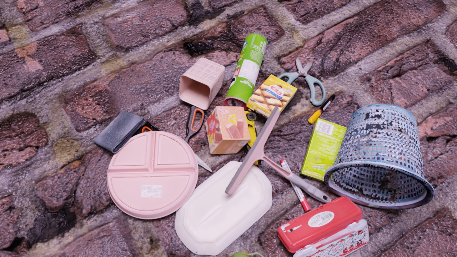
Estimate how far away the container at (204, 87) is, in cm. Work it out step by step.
Edge pixels: (210, 60), (191, 104)
Actual span ≈ 13.3 cm
Span in the image = √((210 - 191)² + (104 - 60)²) = 48 px
Focal length ≈ 330 px
Distance from the camera = focal length × actual span / span in the image = 330 × 13.3 / 48 = 91.4 cm
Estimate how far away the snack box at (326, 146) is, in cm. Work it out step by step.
Edge pixels: (332, 122), (313, 178)
Actual span ≈ 15.4 cm
Span in the image = √((332 - 313)² + (178 - 122)²) = 59 px
Distance from the camera = focal length × actual span / span in the image = 330 × 15.4 / 59 = 86.1 cm
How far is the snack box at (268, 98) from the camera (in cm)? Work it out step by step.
Edge pixels: (283, 80), (259, 113)
Actual span ≈ 11.0 cm
Span in the image = √((283 - 259)² + (113 - 80)²) = 41 px
Distance from the camera = focal length × actual span / span in the image = 330 × 11.0 / 41 = 88.5 cm
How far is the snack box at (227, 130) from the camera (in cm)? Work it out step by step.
Edge pixels: (227, 106), (227, 154)
Actual span ≈ 12.3 cm
Span in the image = 154 - 106 = 48 px
Distance from the camera = focal length × actual span / span in the image = 330 × 12.3 / 48 = 84.6 cm
